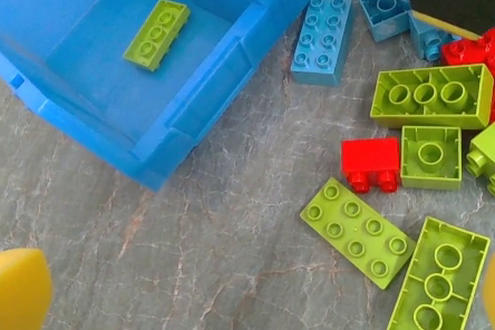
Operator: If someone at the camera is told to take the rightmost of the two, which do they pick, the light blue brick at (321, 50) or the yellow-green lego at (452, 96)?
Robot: the yellow-green lego
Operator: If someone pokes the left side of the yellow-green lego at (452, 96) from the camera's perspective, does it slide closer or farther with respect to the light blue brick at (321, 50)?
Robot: farther
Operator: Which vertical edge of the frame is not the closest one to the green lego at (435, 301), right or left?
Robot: left
